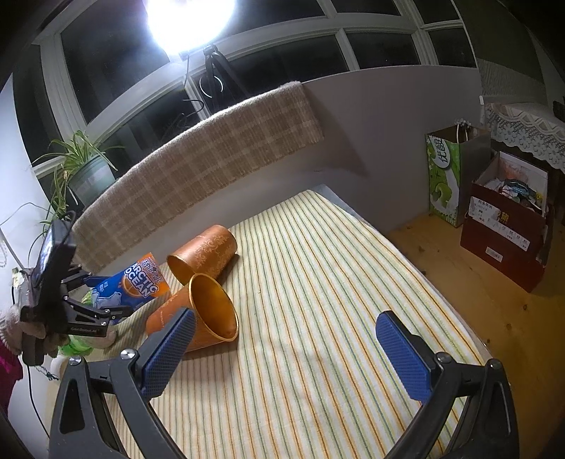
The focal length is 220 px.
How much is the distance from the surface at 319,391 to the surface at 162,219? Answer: 40.2 centimeters
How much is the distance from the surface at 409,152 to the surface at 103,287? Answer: 67.7 centimeters
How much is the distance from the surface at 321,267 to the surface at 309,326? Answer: 7.2 centimeters
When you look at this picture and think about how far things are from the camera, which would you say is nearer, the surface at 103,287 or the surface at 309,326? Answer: the surface at 309,326
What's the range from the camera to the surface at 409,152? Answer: 44.5 centimeters
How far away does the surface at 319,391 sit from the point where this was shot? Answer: 13.8 centimeters
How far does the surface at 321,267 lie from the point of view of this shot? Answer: 23.7 centimeters
